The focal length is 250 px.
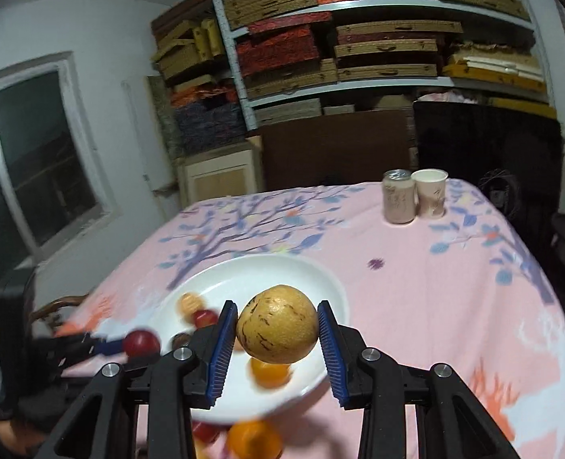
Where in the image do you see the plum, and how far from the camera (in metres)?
[140,342], 0.177 metres

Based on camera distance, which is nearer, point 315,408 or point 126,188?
point 315,408

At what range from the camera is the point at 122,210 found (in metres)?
1.30

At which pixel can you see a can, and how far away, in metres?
(398,197), 0.412 metres

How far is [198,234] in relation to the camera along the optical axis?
58.8cm

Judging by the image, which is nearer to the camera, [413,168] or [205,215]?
[205,215]

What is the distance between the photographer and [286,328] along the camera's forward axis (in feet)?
0.32

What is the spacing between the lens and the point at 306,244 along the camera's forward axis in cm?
44.8

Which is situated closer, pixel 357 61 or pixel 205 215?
pixel 205 215

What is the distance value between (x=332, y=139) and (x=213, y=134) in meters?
0.81

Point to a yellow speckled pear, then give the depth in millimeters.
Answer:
(278,323), 98 millimeters

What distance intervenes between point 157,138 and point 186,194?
468 mm

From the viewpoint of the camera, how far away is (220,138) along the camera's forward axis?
156.2 cm

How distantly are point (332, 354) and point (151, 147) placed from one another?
175.6cm

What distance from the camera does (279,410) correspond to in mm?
168

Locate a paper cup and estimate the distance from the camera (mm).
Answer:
[430, 192], 395 mm

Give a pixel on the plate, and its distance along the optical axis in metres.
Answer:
(308, 276), 0.332 metres

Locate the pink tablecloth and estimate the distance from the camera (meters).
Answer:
(417, 291), 0.285 meters

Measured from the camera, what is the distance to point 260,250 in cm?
46.3

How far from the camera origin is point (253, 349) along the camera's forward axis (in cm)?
9.9

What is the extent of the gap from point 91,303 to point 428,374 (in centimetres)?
57.4

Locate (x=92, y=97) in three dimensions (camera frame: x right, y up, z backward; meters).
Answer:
(-1.124, 0.820, -0.996)

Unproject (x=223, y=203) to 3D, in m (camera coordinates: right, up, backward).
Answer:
(-0.179, 0.080, -0.736)
